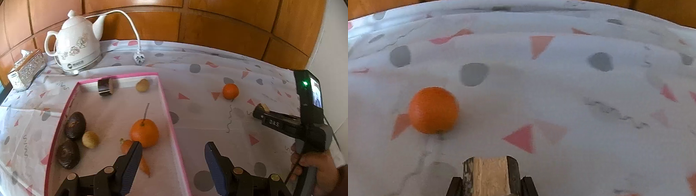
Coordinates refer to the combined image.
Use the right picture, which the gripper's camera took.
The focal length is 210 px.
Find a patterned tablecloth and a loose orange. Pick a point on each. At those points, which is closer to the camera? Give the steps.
Patterned tablecloth: pixel (598, 110), depth ≈ 16.9 cm
Loose orange: pixel (433, 110), depth ≈ 14.7 cm
Depths: 14.7 < 16.9
Answer: loose orange
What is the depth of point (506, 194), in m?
0.098
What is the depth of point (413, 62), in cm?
22.6
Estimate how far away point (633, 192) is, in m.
0.120
